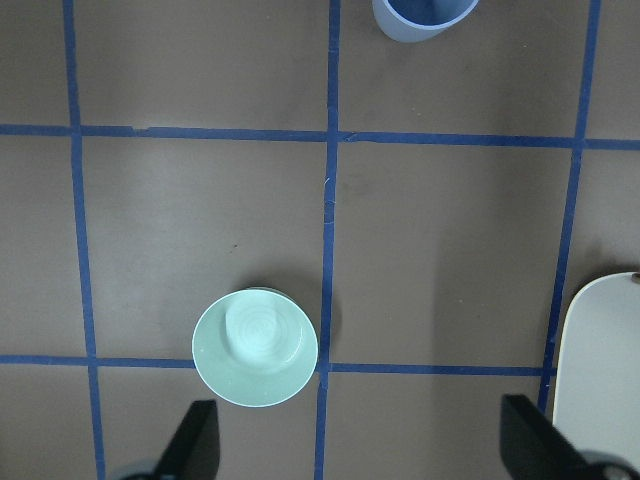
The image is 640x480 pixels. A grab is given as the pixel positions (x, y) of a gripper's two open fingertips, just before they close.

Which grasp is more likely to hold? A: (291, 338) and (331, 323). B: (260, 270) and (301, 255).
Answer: A

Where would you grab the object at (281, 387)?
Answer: [[293, 349], [324, 358]]

